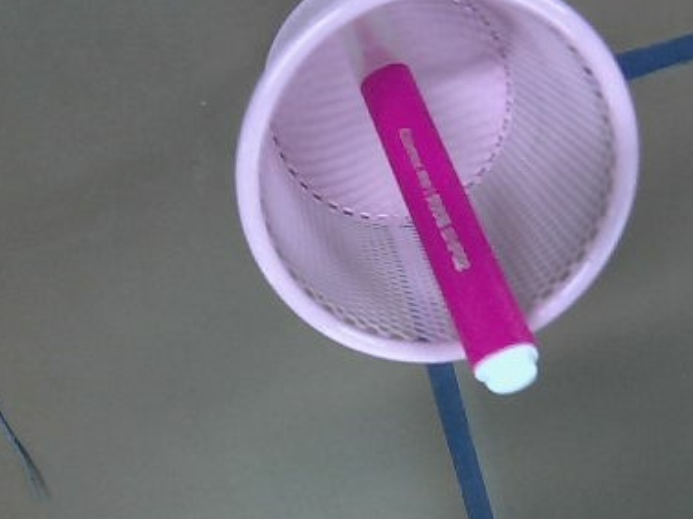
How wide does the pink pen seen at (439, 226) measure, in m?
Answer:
0.014 m.
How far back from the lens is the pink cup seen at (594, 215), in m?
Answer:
0.203 m.
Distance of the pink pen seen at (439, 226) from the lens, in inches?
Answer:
8.1 in.
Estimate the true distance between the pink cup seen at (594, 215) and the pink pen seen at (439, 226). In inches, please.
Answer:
1.5 in.
